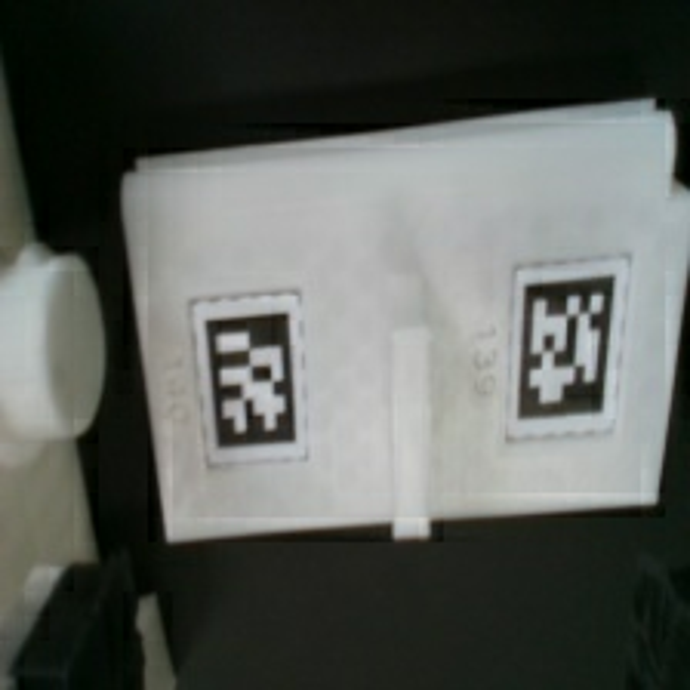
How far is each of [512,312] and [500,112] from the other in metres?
0.027

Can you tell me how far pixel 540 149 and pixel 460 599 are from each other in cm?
8.0

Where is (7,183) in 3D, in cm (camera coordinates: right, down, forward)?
(-8.2, -2.1, 11.7)

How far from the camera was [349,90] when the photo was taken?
0.373 ft

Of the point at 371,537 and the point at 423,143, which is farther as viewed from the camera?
the point at 371,537

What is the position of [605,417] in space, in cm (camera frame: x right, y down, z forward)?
(6.2, 1.1, 11.8)

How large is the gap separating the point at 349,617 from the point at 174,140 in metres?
0.093

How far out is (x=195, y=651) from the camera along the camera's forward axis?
15.5cm

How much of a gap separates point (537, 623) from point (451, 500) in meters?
0.049

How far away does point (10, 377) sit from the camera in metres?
0.089

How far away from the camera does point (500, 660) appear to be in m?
0.154

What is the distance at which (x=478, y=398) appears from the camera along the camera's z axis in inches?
4.62

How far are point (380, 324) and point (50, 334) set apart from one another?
67 mm

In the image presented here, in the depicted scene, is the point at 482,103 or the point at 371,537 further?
the point at 371,537

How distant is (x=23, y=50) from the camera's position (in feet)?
0.371

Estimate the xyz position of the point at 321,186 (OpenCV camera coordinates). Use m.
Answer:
(-0.006, -0.019, 0.108)

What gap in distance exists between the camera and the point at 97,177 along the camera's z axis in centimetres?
12.0

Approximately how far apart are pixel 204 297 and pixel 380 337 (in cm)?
4.1

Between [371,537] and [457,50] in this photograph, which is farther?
[371,537]

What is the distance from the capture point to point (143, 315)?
0.115m

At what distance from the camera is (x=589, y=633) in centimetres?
15.1
